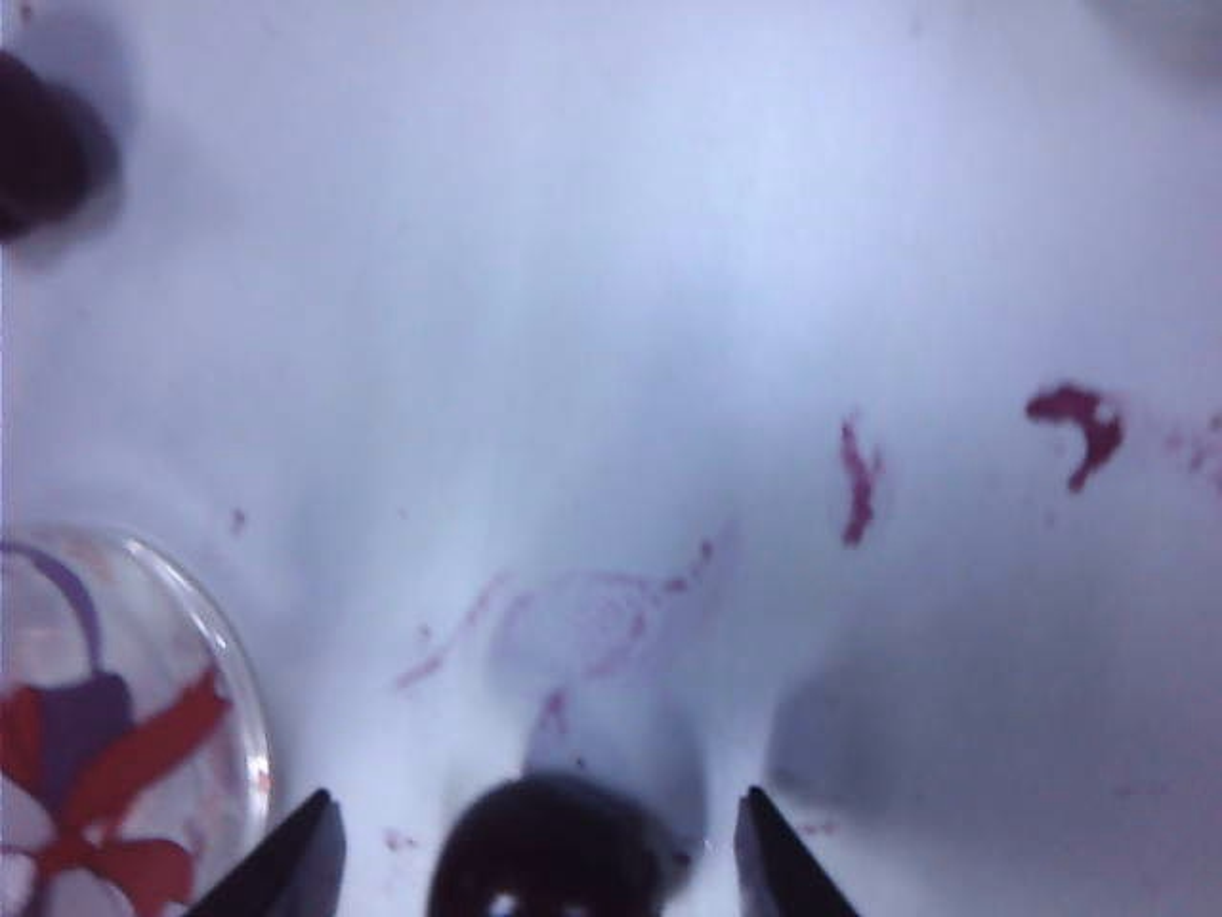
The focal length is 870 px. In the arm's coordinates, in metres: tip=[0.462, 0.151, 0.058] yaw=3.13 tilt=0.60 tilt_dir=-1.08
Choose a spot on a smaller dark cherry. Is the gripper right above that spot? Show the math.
Smaller dark cherry: at (41, 146)
Where the gripper would land: (610, 727)
Error right in the image ≈ -0.084 m
Error up in the image ≈ 0.079 m
Image right, in the arm's axes = (cos(yaw), sin(yaw)) = (cos(3.13), sin(3.13)) = (-1.000, 0.012)
Image up, in the arm's axes = (-sin(yaw), cos(yaw)) = (-0.012, -1.000)
Move = error right × image right + error up × image up = -0.084 × (-1.000, 0.012) + 0.079 × (-0.012, -1.000) = (0.083, -0.080) m
Goal = tip + move = (0.462, 0.151) + (0.083, -0.080) = (0.545, 0.071) m
Distance to move = √(0.083² + (-0.080)²) = 0.115 m
Lined up (within 0.02 m)? 0.115 ≥ 0.02, so no
